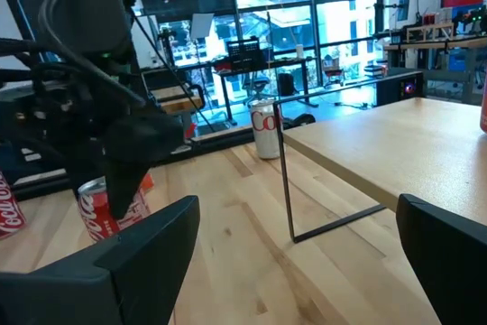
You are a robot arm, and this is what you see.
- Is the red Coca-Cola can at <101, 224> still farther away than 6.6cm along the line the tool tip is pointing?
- yes
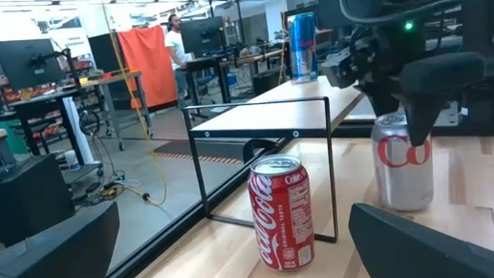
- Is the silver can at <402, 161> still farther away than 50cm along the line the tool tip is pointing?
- no
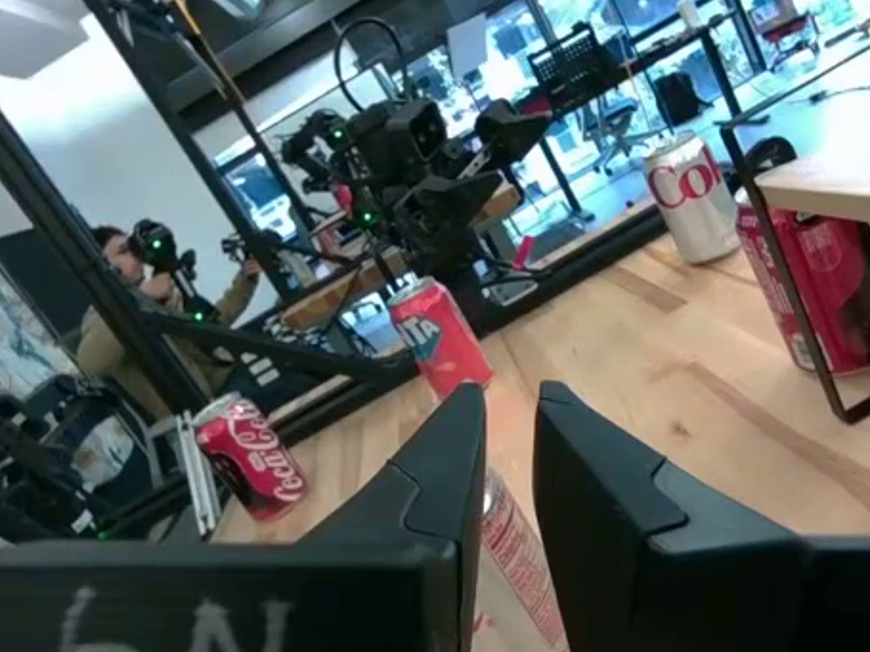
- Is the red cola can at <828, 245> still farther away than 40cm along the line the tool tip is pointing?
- no
